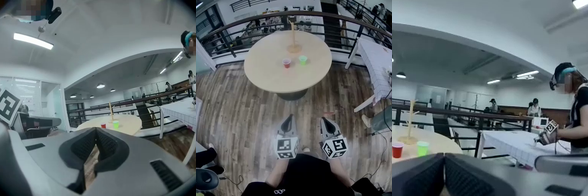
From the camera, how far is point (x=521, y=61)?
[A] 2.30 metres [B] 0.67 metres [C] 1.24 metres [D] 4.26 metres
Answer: A
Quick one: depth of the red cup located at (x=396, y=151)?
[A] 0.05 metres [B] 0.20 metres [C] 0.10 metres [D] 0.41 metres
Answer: D
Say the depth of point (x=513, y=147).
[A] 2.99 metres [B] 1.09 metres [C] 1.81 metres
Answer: B
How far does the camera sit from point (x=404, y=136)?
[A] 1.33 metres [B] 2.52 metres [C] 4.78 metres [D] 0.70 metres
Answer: D
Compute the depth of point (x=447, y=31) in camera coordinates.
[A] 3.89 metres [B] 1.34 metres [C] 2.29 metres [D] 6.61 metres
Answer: B
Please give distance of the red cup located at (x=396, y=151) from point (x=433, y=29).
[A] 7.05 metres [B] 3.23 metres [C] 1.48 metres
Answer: C
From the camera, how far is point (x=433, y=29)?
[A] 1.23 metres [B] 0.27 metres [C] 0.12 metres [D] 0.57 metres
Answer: A
